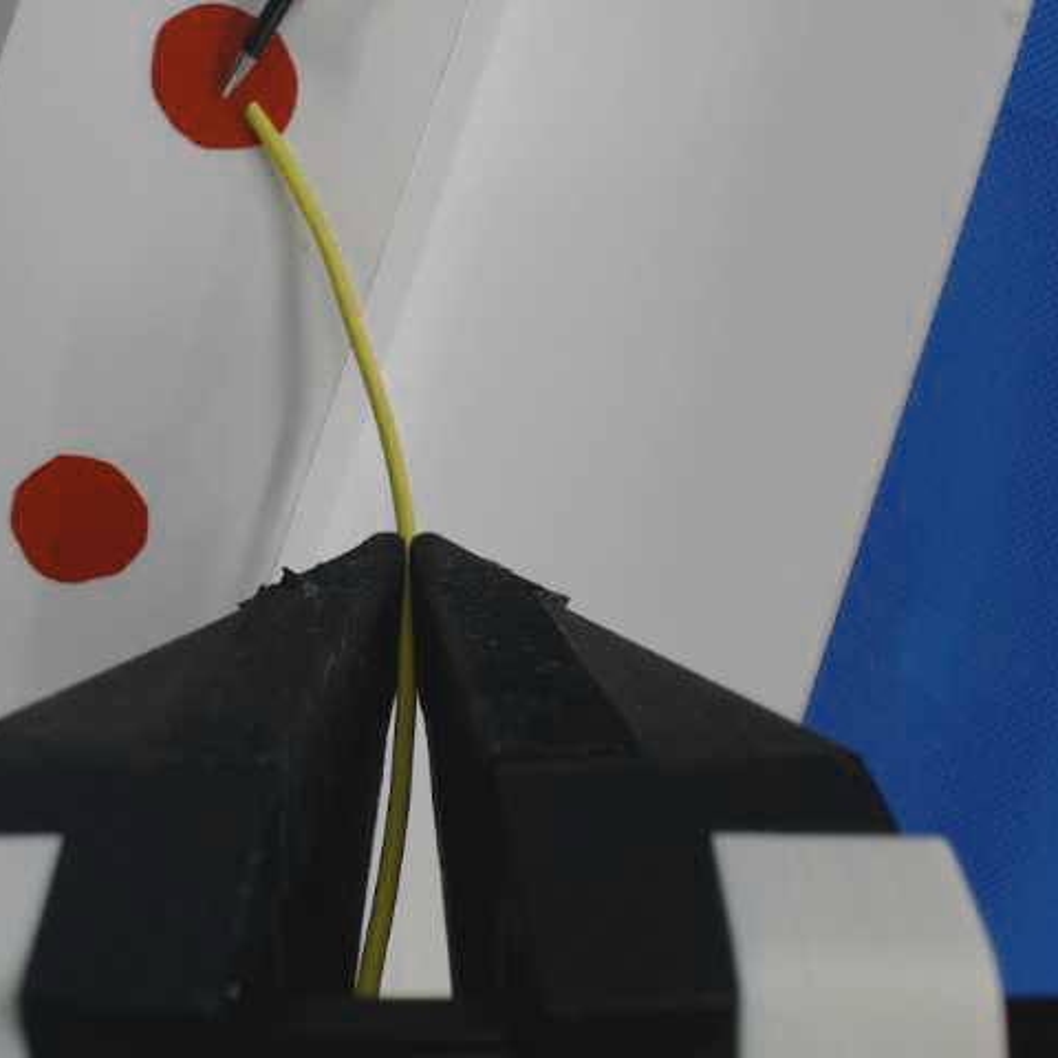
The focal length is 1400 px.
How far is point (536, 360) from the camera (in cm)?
20.8
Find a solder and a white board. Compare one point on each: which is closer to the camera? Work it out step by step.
Solder: pixel (347, 309), depth ≈ 17.8 cm
White board: pixel (655, 287), depth ≈ 20.9 cm
Compare the depths: 17.8 < 20.9
Closer: solder
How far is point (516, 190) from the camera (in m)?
0.205
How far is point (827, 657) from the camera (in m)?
0.226
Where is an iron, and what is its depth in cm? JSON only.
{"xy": [252, 47], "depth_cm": 17.0}
